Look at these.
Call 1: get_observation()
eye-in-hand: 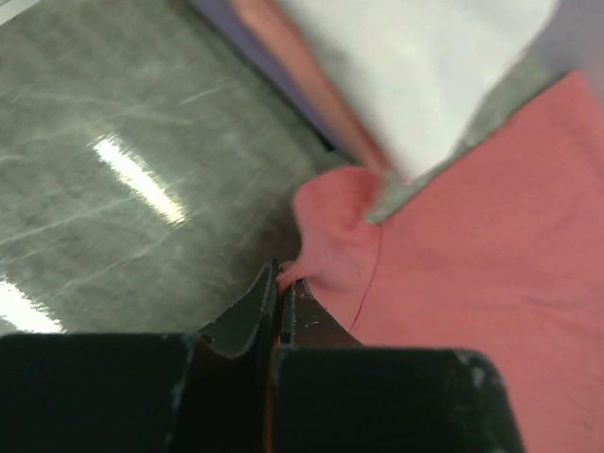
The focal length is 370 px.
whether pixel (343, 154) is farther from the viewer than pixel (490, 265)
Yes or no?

No

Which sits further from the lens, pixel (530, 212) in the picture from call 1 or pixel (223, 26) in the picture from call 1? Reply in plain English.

Pixel (530, 212) in the picture from call 1, I'd say.

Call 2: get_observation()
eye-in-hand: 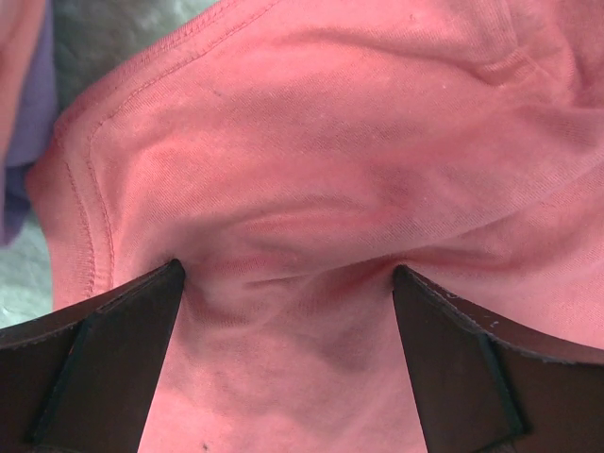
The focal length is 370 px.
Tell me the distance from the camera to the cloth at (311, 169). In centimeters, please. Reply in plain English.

Roughly 13.7 centimetres.

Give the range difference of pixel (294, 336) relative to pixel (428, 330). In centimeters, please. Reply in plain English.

5.2 centimetres.

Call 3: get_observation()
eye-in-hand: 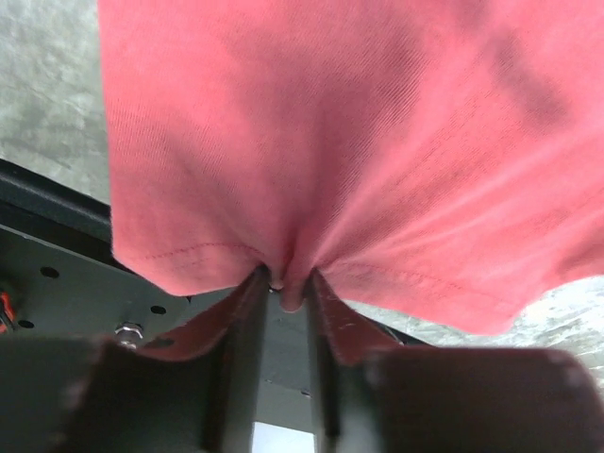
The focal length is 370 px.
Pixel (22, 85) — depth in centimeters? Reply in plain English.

9.5 centimetres.

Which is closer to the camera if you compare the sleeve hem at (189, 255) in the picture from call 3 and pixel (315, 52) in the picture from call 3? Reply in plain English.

Should be pixel (315, 52) in the picture from call 3.

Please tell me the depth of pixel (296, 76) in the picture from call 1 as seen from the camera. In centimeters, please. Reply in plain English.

That's 23.1 centimetres.

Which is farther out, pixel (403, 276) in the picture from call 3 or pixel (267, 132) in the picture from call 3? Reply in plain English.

Pixel (403, 276) in the picture from call 3 is the farther one.

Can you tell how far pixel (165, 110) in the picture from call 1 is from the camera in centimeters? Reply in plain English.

That's 24.8 centimetres.

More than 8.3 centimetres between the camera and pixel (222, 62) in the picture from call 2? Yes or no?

Yes

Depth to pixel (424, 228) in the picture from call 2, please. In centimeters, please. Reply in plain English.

Maybe 13.5 centimetres.

